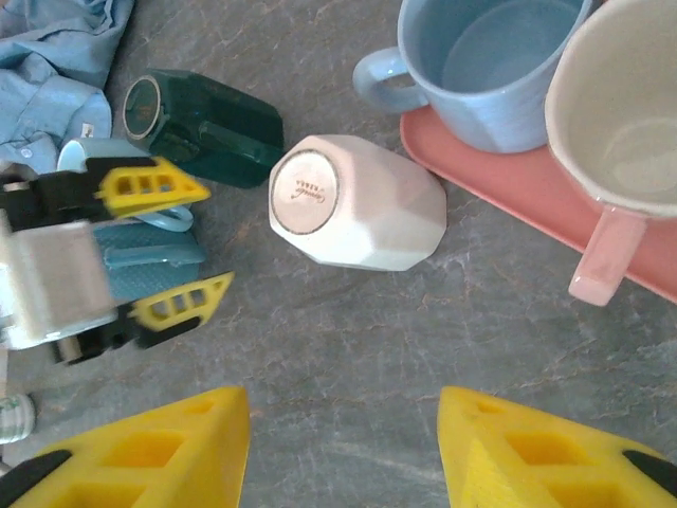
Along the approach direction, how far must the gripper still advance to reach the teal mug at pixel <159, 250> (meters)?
0.259m
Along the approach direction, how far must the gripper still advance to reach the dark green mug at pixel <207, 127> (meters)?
0.245m
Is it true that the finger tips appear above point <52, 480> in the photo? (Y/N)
Y
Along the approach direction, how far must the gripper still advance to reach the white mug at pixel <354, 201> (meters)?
0.129m
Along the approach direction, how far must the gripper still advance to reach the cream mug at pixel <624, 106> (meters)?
0.153m
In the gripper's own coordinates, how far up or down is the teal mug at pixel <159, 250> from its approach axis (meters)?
0.087m down
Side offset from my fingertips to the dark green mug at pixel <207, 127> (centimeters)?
10.0cm to the left
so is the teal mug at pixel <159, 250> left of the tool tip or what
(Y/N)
Y
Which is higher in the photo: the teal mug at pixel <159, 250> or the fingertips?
the teal mug at pixel <159, 250>
